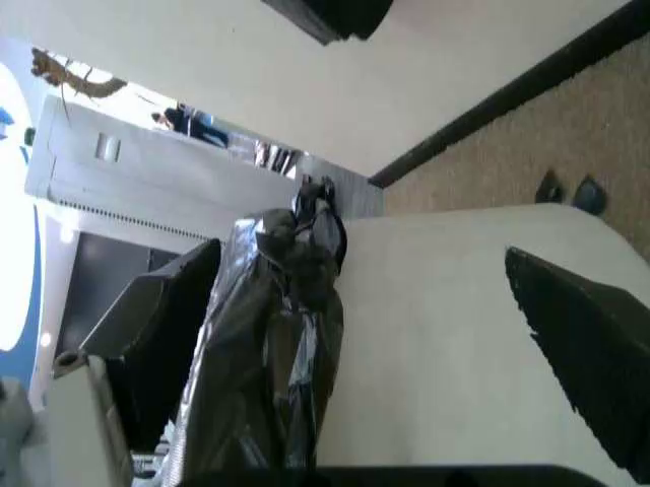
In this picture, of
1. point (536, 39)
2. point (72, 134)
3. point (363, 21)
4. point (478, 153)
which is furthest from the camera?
point (72, 134)

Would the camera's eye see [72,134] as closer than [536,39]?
No

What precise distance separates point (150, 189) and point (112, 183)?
13.8 centimetres

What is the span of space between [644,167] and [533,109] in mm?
190

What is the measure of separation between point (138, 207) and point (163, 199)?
9.3cm

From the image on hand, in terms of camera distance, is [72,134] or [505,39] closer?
[505,39]

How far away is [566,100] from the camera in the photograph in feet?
1.701

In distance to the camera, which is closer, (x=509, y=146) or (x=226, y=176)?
(x=509, y=146)

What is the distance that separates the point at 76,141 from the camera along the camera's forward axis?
125.0cm

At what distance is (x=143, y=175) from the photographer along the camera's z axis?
4.346ft

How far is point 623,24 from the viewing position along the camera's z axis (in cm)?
43.3

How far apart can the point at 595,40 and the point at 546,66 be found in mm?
63

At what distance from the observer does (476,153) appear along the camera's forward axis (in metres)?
0.674

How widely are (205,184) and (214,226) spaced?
0.466 ft

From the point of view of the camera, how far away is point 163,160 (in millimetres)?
1355

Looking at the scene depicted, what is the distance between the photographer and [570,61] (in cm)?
49.4

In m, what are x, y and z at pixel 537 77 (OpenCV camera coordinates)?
(0.355, -0.206, 0.534)

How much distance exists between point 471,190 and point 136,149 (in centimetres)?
125.5

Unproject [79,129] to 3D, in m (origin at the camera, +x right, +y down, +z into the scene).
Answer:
(-0.931, -0.334, 1.257)

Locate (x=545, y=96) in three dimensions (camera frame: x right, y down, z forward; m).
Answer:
(0.381, -0.188, 0.552)

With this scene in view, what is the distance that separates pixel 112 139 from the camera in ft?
4.246

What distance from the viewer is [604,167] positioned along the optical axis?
18.01 inches

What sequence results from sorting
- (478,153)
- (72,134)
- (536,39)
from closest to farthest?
(536,39) < (478,153) < (72,134)
